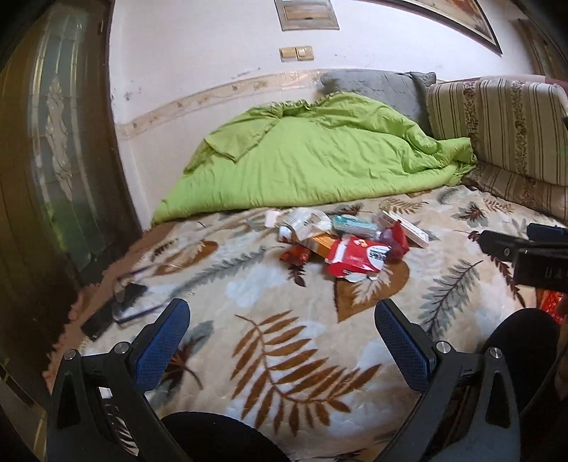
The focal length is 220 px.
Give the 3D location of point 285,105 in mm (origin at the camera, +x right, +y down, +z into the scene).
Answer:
(11, -547, 795)

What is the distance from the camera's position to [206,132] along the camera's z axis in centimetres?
97.0

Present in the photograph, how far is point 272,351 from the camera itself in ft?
0.717

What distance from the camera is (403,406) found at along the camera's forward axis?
13.3 centimetres

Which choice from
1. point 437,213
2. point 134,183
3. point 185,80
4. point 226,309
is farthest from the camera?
point 134,183

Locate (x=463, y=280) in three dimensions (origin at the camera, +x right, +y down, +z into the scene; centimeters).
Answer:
(26.9, 6.5, 23.9)

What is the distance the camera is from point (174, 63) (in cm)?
78.9

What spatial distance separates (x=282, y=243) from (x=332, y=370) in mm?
283

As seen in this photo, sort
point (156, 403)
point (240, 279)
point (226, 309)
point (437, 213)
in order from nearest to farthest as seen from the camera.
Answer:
point (156, 403) < point (226, 309) < point (240, 279) < point (437, 213)

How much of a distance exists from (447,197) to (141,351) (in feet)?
2.620

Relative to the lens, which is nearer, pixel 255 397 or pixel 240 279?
pixel 255 397

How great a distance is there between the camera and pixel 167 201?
2.293ft

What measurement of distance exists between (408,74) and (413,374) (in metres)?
1.349

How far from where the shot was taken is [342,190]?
0.660m

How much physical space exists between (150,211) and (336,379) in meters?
1.276

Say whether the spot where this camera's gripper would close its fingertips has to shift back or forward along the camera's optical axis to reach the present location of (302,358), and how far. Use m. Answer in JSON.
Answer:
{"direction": "forward", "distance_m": 0.075}

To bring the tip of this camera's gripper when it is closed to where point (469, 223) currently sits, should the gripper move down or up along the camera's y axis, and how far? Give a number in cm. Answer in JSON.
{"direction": "up", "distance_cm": 6.8}

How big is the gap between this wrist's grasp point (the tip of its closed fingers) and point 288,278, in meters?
0.212

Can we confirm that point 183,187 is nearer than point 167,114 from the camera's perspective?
Yes

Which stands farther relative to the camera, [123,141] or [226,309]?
[123,141]

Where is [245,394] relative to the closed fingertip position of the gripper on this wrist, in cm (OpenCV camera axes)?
(-3.7, 12.0, 4.3)

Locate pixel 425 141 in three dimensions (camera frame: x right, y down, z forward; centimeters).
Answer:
(58.6, -39.2, 69.7)

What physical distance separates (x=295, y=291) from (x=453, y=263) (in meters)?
0.266

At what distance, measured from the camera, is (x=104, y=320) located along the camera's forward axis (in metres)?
0.272

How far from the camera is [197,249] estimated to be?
0.473 metres

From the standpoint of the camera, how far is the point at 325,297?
0.283 m

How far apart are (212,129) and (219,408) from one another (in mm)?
1113
